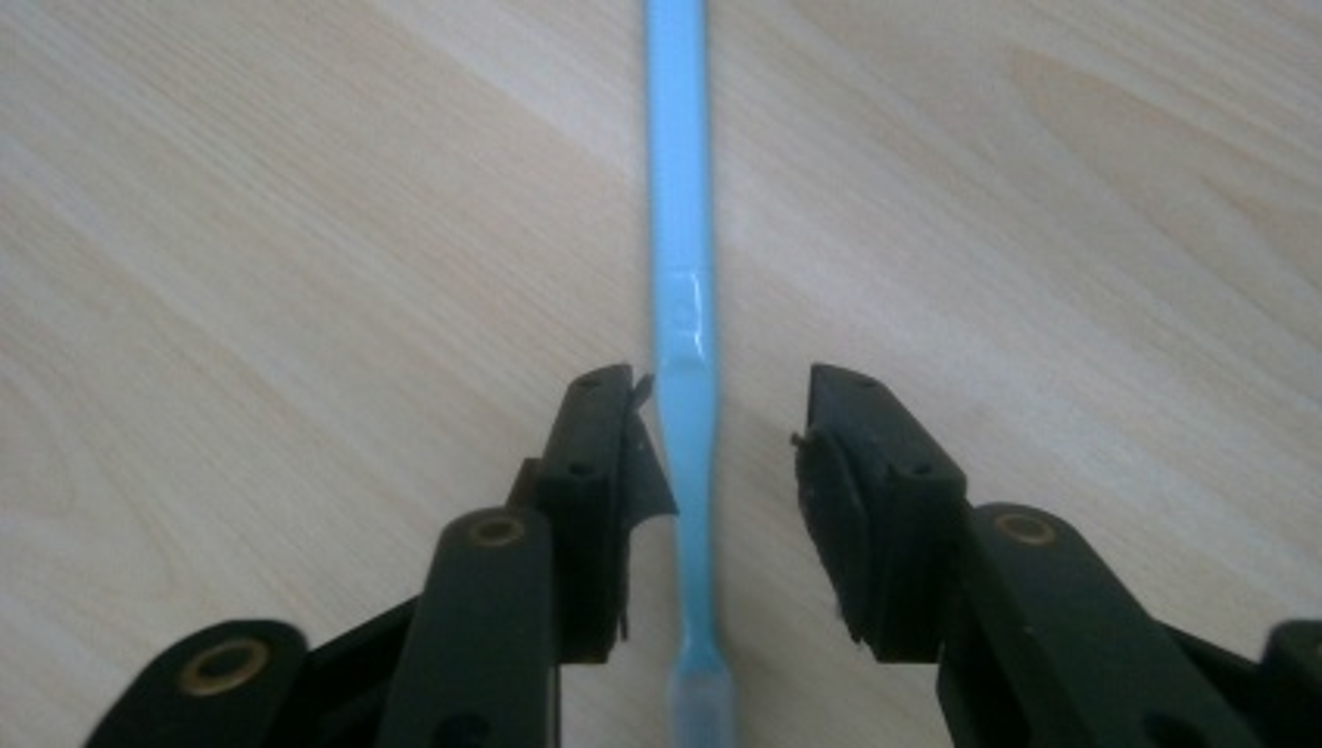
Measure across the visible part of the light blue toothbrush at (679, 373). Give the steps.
Physical size ≈ 1.2 cm
Opposite edges: (655, 375), (715, 372)
Size in pixels = √((715 - 655)² + (375 - 372)²) = 60 px
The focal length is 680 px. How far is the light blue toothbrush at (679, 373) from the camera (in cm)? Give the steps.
Depth = focal length · physical size / size in pixels = 680 · 1.2 / 60 = 13.6 cm
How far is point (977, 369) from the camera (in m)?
0.134
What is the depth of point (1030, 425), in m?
0.132
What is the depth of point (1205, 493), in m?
0.128
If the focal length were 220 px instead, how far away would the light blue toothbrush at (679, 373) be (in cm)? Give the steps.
Depth = focal length · physical size / size in pixels = 220 · 1.2 / 60 = 4.4 cm
